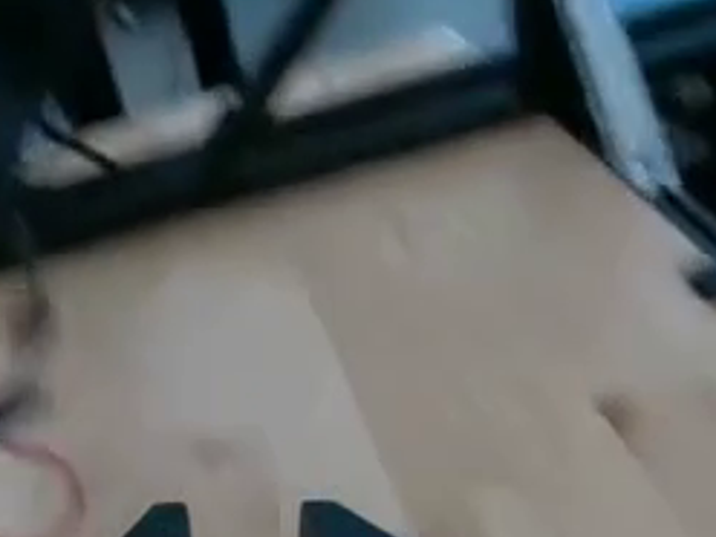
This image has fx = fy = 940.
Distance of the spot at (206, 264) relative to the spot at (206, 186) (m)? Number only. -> 0.074
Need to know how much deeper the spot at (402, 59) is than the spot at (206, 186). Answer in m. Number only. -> 0.109
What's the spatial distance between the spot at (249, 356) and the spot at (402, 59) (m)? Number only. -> 0.318
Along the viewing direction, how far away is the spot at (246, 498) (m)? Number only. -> 0.400
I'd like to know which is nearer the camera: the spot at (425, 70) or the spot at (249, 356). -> spot at (249, 356)
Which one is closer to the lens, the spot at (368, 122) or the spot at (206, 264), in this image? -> spot at (206, 264)
